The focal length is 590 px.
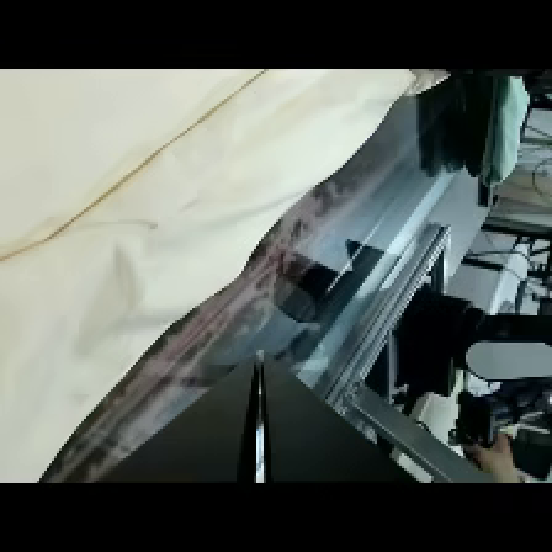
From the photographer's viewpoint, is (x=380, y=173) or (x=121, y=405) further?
(x=380, y=173)

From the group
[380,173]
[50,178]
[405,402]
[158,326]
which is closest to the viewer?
[50,178]

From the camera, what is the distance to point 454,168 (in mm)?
874

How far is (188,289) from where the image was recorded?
1.126ft

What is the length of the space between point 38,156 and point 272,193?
0.581 ft

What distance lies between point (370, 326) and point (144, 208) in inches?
18.85

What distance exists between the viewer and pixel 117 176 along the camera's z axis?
0.964 ft

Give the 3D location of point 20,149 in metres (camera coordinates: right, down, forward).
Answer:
(-0.098, -0.057, 0.246)

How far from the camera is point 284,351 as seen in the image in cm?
53.9

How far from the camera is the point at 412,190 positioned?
733 mm

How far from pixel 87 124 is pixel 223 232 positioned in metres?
0.114

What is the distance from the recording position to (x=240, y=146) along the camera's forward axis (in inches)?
14.29

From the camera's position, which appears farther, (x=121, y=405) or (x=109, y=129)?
(x=121, y=405)

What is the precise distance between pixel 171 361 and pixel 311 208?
0.639 ft

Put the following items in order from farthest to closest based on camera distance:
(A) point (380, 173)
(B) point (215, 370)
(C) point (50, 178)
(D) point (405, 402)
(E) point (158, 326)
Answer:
(D) point (405, 402) → (A) point (380, 173) → (B) point (215, 370) → (E) point (158, 326) → (C) point (50, 178)

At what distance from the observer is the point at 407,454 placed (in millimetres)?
600

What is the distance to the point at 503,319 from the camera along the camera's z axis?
0.742 m

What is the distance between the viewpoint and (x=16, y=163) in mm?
246

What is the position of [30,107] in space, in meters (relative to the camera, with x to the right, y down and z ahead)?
(-0.094, -0.074, 0.245)

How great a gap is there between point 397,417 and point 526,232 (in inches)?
108.72

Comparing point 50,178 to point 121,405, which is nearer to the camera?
point 50,178

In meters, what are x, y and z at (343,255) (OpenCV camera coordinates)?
(0.087, -0.031, 0.594)

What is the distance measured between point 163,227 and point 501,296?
153.4cm
